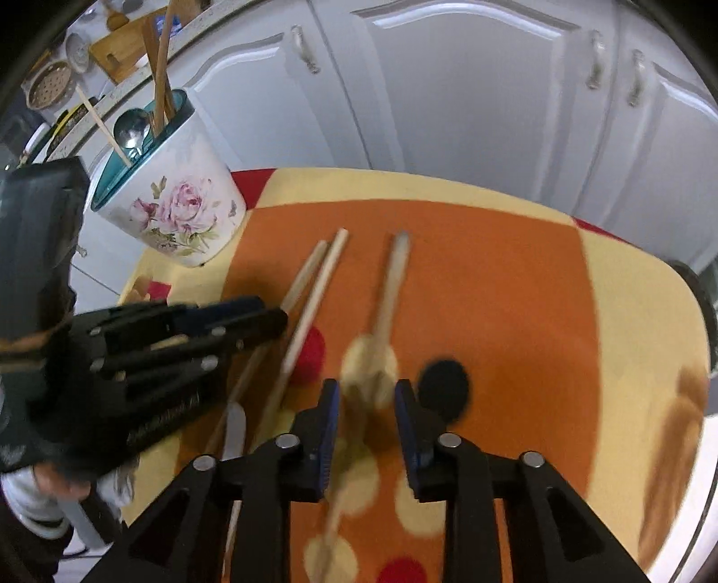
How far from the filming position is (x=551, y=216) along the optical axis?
0.481 ft

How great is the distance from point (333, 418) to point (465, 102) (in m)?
0.474

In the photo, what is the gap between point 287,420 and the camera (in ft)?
0.470

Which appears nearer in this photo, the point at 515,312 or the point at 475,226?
the point at 515,312

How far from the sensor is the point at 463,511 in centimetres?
5.1

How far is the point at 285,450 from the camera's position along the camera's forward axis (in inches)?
2.90

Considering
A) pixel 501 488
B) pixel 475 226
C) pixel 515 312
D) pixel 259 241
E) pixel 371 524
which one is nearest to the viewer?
pixel 501 488

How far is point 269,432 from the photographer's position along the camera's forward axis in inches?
5.57

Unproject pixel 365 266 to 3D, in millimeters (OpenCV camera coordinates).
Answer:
(2, -32, 169)

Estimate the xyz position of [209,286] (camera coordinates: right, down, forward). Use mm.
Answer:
(-127, -26, 205)

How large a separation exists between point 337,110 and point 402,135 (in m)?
0.133

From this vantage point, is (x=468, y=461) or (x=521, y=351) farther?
(x=521, y=351)

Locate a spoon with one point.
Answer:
(131, 128)

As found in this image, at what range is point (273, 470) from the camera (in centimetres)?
6.5

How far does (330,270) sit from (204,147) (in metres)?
0.144

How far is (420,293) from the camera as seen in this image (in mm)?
152

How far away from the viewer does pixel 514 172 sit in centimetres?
40.8

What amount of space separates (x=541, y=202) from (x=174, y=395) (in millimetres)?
615
